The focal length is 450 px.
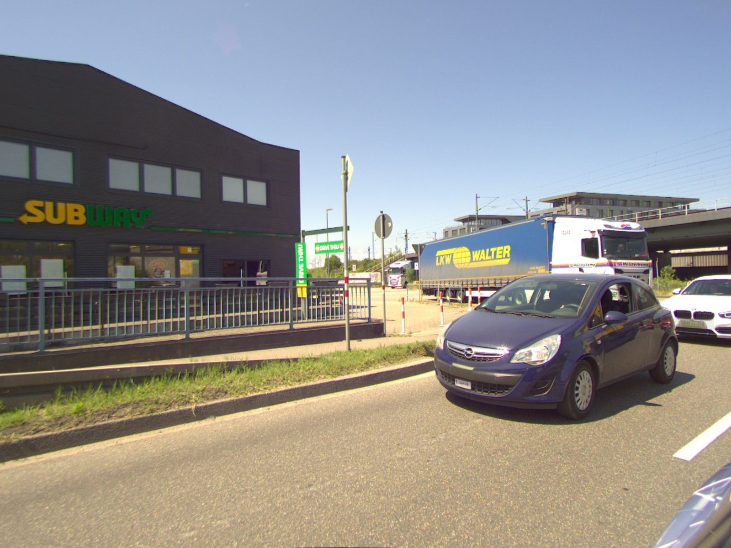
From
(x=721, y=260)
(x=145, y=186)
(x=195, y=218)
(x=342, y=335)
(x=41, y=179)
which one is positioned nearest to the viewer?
(x=342, y=335)

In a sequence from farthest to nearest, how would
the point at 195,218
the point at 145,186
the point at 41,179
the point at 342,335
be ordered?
the point at 195,218 > the point at 145,186 > the point at 41,179 > the point at 342,335

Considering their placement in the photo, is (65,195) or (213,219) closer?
(65,195)

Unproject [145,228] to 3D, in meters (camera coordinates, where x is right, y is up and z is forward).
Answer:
(-7.89, 1.57, 15.92)

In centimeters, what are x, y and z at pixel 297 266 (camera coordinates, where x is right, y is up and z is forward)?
(-262, 28, 1727)

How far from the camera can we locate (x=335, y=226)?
52.4 feet

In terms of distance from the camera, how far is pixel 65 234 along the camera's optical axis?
14041mm

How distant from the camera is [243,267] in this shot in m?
22.8

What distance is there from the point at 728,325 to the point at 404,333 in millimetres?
6714

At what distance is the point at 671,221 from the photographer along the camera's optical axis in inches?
1752

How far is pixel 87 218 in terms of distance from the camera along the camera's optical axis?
1443cm

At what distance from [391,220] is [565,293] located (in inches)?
201

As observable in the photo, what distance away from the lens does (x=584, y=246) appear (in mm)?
18964

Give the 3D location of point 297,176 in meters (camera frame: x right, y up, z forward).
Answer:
(-3.23, 4.42, 21.19)

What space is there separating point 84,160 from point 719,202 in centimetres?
4719

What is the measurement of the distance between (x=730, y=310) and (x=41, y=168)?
723 inches

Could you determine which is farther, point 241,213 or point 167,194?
point 241,213

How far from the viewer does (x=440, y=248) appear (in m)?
30.5

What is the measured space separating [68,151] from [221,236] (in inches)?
234

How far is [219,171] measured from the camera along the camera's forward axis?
1818 centimetres

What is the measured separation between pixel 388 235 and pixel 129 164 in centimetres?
1040

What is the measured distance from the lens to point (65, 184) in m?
14.1

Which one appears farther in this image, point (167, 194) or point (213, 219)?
point (213, 219)
